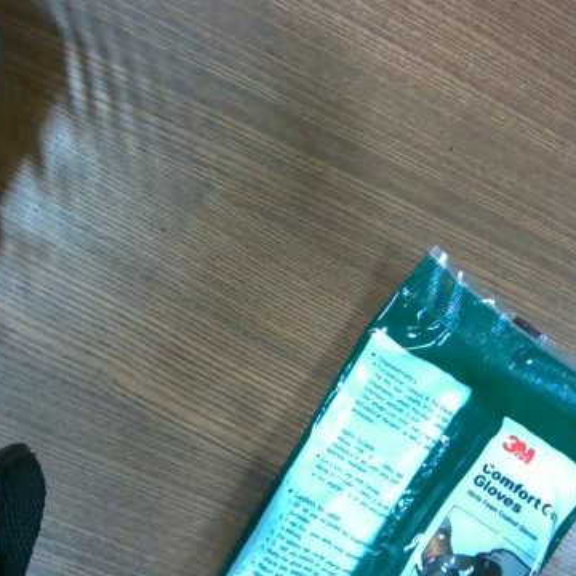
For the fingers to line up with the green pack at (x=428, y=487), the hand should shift 5.2 centimeters right.
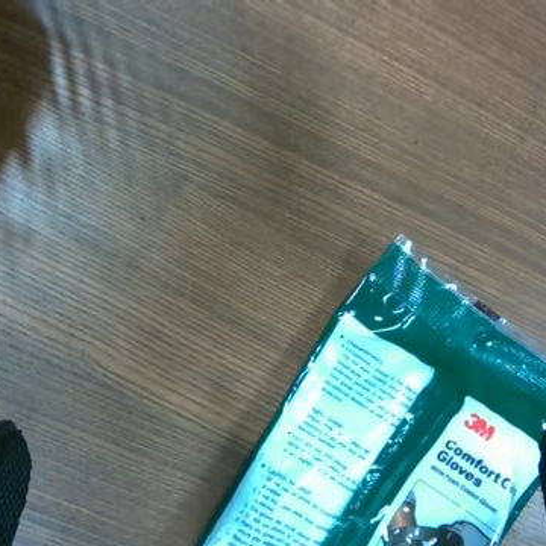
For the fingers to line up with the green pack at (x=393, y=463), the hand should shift 5.2 centimeters right.
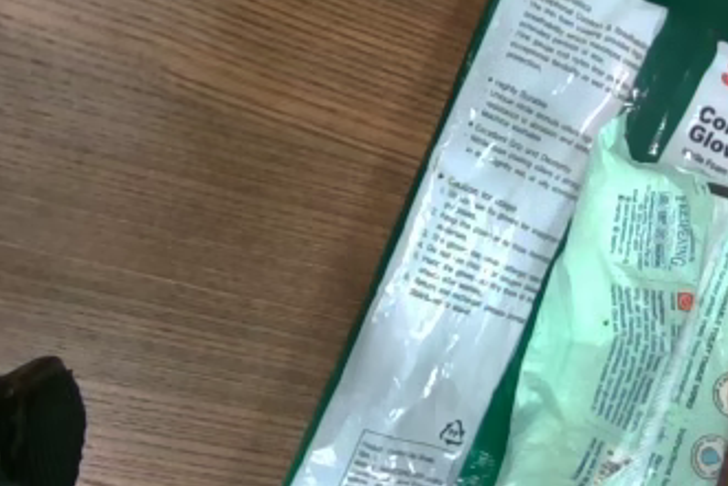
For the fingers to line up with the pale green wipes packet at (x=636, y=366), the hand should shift 5.1 centimeters right.
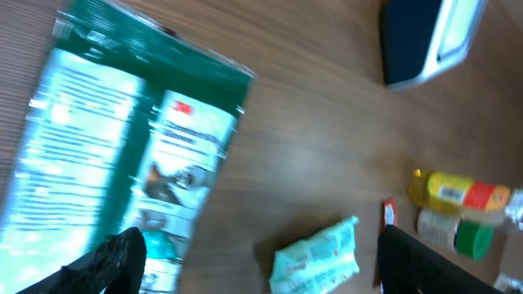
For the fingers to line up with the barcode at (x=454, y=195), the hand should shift 27.3 centimeters right.
